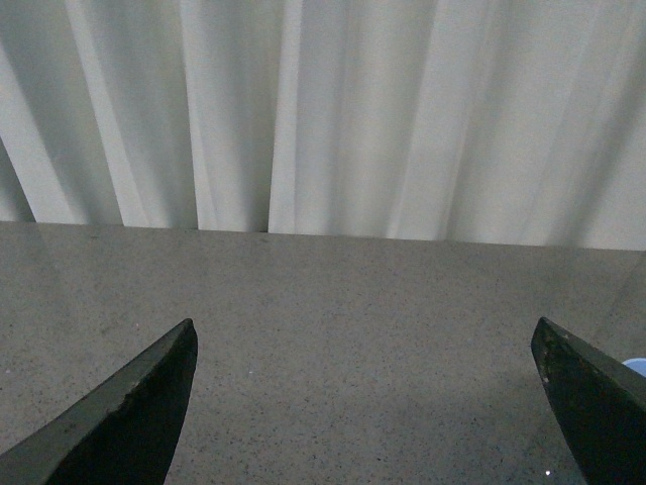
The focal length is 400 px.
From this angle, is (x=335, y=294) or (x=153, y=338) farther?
(x=335, y=294)

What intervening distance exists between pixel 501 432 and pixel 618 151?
0.471 metres

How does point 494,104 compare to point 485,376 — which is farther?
point 494,104

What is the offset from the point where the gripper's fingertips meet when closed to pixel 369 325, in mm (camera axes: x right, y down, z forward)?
(50, 75, 404)

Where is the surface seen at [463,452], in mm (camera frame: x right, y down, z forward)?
(127, 183, 360)

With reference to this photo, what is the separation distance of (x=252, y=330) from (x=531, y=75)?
0.499m

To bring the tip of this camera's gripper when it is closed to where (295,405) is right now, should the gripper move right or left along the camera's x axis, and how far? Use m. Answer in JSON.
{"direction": "left", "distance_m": 0.036}

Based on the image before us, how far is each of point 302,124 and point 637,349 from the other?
0.522 m

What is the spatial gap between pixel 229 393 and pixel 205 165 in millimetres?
371

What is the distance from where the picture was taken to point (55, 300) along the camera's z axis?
538 millimetres

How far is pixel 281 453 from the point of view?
14.03 inches

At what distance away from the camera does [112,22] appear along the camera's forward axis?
1.748ft

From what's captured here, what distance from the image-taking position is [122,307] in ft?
1.729

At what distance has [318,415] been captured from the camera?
39.1cm

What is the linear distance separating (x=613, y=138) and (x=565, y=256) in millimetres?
191

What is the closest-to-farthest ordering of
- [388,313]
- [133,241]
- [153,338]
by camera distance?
[153,338] < [388,313] < [133,241]

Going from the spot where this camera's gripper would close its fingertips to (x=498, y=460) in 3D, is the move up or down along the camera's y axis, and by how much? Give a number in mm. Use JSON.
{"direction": "down", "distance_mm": 166}

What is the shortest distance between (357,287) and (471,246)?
9.45 inches

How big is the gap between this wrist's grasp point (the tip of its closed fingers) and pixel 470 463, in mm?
324

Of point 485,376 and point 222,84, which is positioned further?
point 222,84

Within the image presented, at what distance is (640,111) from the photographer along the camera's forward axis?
0.559m

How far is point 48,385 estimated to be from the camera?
41.6cm

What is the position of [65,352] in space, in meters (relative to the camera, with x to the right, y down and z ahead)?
(-0.295, 0.119, 0.457)

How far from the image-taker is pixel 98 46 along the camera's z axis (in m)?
0.534

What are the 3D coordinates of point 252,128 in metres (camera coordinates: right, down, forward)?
(-0.110, -0.189, 0.636)

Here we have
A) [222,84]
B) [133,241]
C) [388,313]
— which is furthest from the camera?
[133,241]

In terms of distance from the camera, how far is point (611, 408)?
7.6 centimetres
